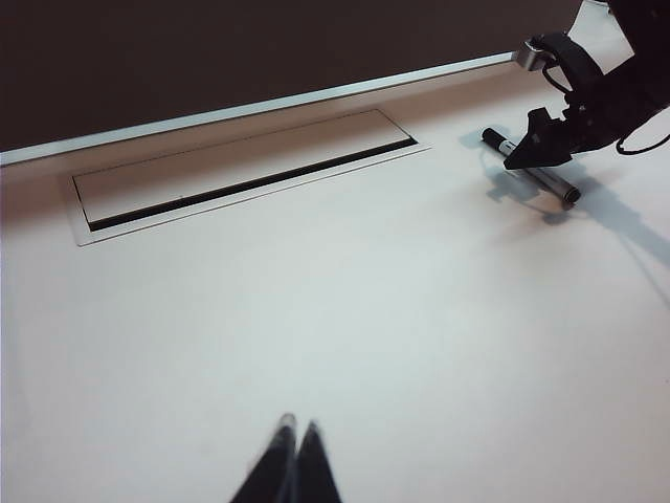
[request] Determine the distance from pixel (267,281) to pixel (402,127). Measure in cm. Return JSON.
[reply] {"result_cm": 31.1}
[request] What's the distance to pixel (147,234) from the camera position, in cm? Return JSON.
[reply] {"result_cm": 43.3}
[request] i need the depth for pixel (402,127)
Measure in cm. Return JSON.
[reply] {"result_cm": 61.0}
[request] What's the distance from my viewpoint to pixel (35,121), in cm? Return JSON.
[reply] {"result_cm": 46.6}
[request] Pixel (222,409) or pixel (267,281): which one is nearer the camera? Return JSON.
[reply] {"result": "pixel (222,409)"}
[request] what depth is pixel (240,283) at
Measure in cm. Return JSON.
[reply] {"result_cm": 39.8}
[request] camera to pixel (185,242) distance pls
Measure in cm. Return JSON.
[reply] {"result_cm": 42.9}
